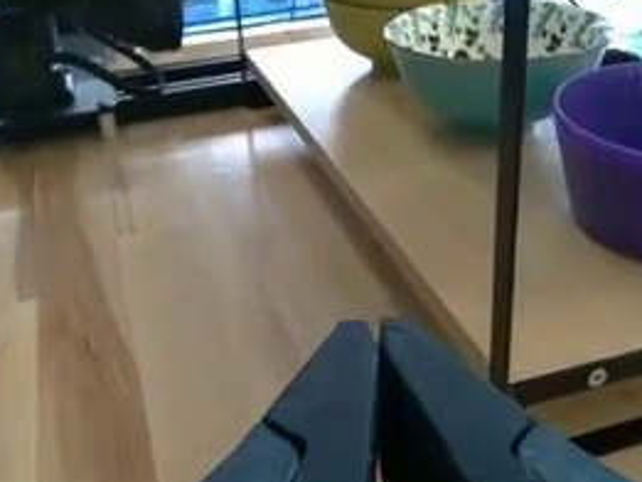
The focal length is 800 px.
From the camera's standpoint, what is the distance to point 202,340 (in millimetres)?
371

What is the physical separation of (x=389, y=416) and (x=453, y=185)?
0.313m

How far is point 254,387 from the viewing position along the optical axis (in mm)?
342

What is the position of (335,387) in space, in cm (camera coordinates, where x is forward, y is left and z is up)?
(8.3, -0.1, -1.5)

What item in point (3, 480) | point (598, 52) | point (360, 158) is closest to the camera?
point (3, 480)

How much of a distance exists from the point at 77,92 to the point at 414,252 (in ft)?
1.165

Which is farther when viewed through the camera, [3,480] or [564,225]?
[564,225]

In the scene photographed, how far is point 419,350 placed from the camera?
94 millimetres

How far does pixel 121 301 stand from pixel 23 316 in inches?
1.90

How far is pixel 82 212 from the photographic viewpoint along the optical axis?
0.485 m

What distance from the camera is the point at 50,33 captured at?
0.577 meters

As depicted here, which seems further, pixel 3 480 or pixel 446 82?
pixel 446 82

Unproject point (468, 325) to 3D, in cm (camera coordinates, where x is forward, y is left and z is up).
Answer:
(29.8, -5.4, -3.1)

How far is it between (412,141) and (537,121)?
0.216 feet

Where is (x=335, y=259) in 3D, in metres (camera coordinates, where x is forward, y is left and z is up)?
(0.423, -0.007, -0.009)

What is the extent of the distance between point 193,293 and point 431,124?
0.163 m

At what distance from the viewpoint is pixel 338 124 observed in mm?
463

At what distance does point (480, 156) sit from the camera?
416 millimetres

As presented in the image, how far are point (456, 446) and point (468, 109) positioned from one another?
35.2cm

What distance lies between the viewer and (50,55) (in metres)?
0.582

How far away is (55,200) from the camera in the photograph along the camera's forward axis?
0.500 metres

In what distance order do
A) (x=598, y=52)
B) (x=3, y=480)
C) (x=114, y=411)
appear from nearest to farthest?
(x=3, y=480), (x=114, y=411), (x=598, y=52)
